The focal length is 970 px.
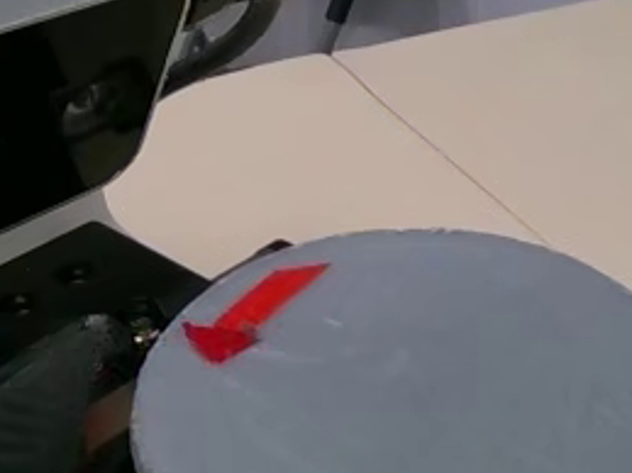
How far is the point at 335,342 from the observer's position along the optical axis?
0.085 meters

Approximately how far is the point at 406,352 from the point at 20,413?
32 millimetres

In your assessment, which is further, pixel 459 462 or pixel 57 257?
pixel 57 257

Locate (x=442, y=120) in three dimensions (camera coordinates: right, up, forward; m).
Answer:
(0.072, 0.067, 0.553)

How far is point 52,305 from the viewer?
137 mm

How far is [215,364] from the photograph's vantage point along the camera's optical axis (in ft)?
0.284

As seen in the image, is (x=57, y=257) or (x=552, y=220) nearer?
(x=57, y=257)

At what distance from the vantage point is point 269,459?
76 mm

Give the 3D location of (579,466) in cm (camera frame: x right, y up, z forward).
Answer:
(2.0, -1.8, 7.3)

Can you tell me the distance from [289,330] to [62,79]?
4.8 centimetres

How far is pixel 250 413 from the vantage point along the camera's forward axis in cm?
8.0

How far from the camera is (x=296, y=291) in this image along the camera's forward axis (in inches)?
3.73

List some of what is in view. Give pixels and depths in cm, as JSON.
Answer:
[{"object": "lid", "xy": [438, 418], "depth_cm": 7.6}]

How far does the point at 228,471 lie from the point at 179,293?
0.068m

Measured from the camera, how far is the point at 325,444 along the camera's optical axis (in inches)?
2.97

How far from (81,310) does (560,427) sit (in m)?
0.081

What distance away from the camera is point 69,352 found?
84mm

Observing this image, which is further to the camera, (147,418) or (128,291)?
(128,291)
